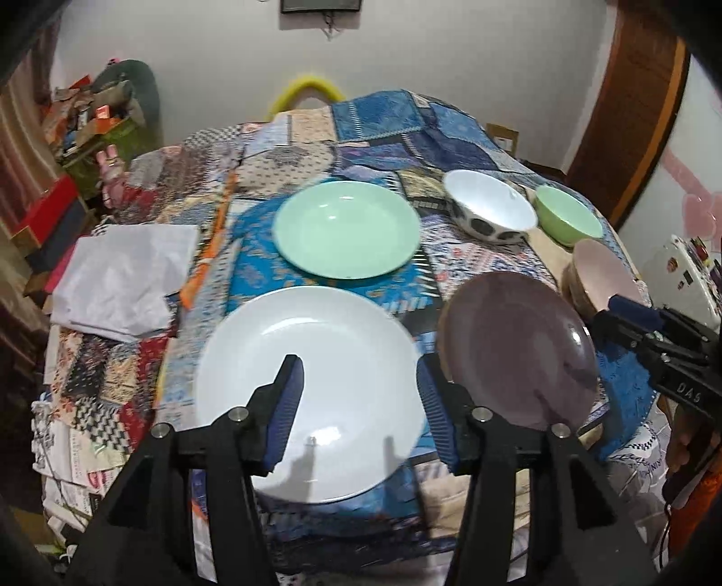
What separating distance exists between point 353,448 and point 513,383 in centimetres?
15.0

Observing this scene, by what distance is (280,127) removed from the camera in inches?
27.18

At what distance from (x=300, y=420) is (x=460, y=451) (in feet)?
0.544

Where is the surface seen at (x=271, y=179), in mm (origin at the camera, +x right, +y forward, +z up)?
(-196, 544, 243)

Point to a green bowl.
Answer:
(569, 221)

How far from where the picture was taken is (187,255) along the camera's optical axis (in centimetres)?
48.2

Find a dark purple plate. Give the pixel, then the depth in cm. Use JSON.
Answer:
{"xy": [519, 352], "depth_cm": 23.2}

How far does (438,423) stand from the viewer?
78 mm

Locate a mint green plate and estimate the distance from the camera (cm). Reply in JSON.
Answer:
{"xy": [345, 235], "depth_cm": 33.5}

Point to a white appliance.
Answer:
(682,275)

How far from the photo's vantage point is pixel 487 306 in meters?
0.255

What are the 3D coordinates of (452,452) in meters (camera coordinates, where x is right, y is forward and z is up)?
(0.024, 0.063, -0.043)

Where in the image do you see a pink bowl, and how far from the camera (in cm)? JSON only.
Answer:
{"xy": [600, 275], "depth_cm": 29.6}

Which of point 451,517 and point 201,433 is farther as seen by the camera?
point 451,517

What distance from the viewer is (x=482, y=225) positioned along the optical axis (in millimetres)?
303

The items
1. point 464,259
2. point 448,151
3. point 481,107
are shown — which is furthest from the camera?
point 481,107

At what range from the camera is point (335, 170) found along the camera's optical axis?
502 millimetres

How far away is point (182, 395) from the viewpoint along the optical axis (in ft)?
0.725

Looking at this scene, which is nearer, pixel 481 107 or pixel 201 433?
pixel 201 433

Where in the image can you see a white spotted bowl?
(490, 212)

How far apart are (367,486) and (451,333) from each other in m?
0.143

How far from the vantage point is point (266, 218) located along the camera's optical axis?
33.7 cm

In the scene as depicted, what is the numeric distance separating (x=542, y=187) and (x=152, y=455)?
554mm
